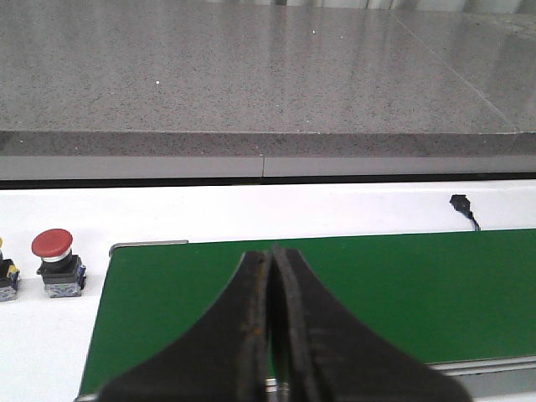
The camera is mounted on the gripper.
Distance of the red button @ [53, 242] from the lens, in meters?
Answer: Around 0.421 m
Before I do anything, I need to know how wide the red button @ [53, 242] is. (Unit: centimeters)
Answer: Around 3.8 cm
